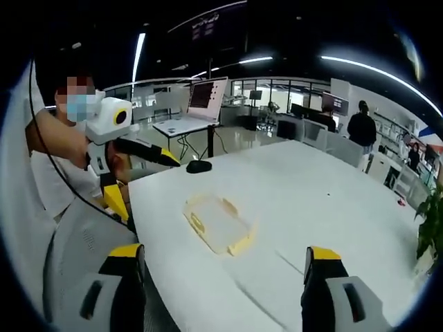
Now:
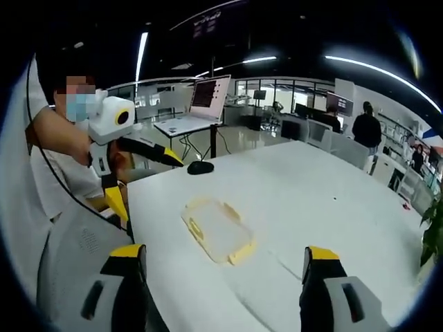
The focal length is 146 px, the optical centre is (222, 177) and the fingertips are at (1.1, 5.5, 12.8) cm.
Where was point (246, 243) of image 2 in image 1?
[244, 235]
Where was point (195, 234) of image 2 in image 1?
[196, 227]
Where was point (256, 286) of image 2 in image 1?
[256, 275]
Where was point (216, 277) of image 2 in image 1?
[217, 267]
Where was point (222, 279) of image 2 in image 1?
[222, 269]
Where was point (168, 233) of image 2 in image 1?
[170, 228]
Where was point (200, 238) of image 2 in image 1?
[201, 231]
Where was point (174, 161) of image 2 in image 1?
[171, 161]
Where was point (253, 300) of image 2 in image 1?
[253, 288]
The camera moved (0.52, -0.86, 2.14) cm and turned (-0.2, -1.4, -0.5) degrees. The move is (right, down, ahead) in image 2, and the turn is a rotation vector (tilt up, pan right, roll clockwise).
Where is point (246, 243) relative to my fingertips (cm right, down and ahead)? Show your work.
Same point in image 1: (244, 235)
Lens distortion: small
Corrected for the turn = (244, 235) rotated by (0.2, 1.4, 0.5) degrees = (247, 235)
Disparity in y = 235 − 243 = -8 px, too small to triangulate
Depth ≈ 28.4 cm
Right of the camera ≈ 5.2 cm
Down from the camera ≈ 14.0 cm
Offset = (right, down, depth) − fingertips = (5.2, 14.0, 28.4) − (1.1, 5.5, 12.8) = (4.1, 8.5, 15.6) cm
Between the fingers? no
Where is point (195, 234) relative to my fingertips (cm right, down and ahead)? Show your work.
Same point in image 1: (196, 227)
Lens distortion: small
Corrected for the turn = (196, 227) rotated by (0.2, 1.4, 0.5) degrees = (199, 226)
Disparity in y = 226 − 234 = -8 px, too small to triangulate
Depth ≈ 29.4 cm
Right of the camera ≈ -5.7 cm
Down from the camera ≈ 12.3 cm
Offset = (right, down, depth) − fingertips = (-5.7, 12.3, 29.4) − (1.1, 5.5, 12.8) = (-6.8, 6.8, 16.6) cm
Between the fingers? no
